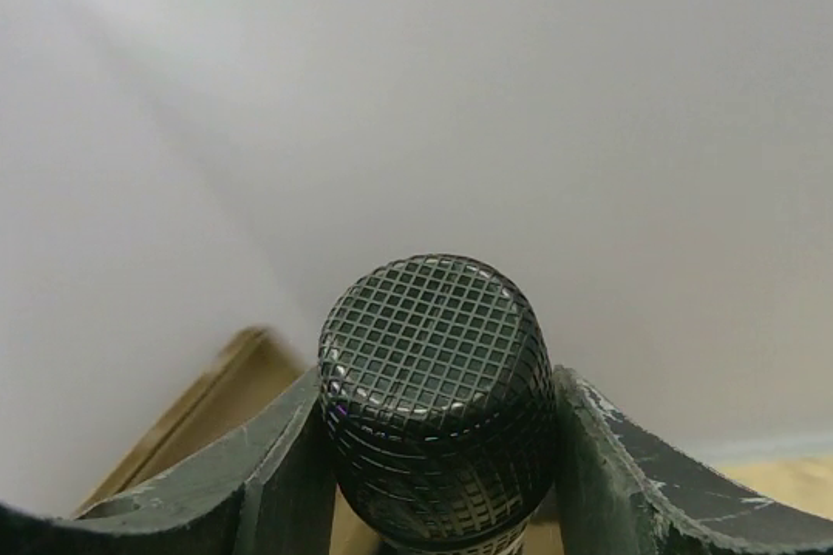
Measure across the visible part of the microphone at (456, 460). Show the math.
Real size ≈ 3.4 cm
Edge pixels: (336, 473), (557, 450)
Size in pixels = √((557 - 336)² + (473 - 450)²) = 222 px
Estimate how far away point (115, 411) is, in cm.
75.4
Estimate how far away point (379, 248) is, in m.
0.851
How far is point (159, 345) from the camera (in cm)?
81.1
